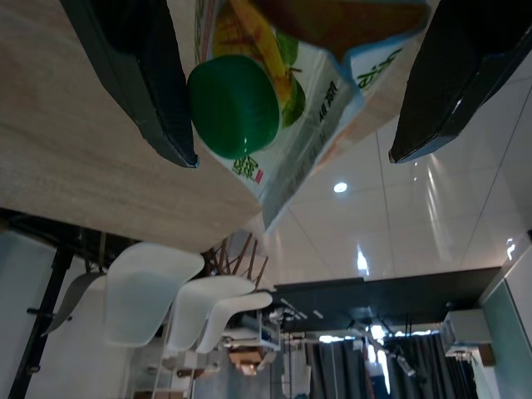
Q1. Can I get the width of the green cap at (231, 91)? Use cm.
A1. Roughly 2.5 cm.

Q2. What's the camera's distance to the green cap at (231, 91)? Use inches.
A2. 3.4 in, roughly.

